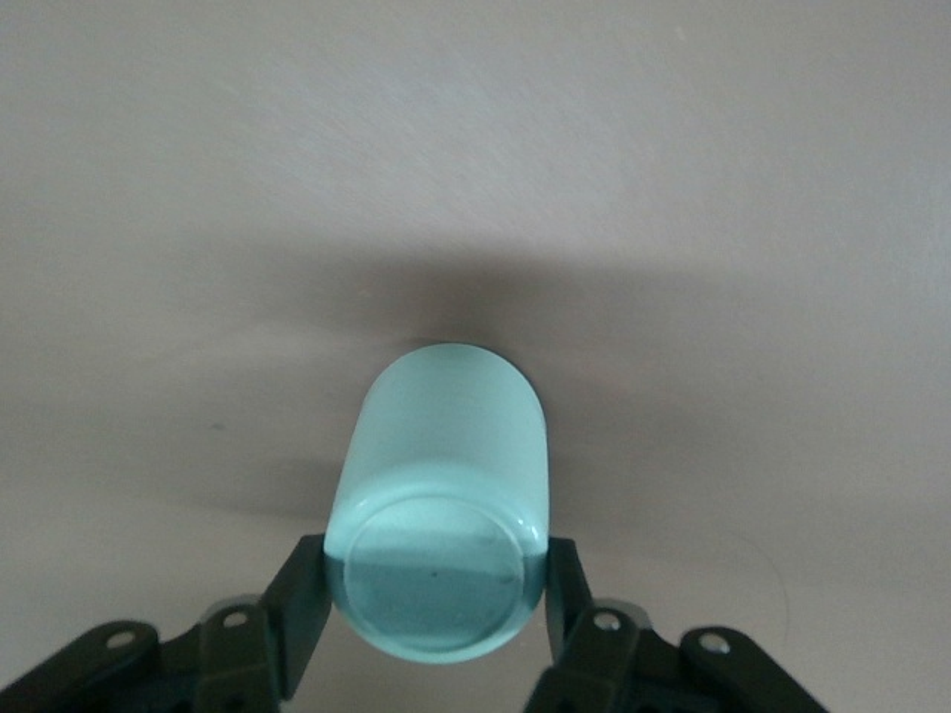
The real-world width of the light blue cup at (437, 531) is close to 5.3 centimeters.
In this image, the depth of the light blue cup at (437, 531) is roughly 13.6 centimeters.
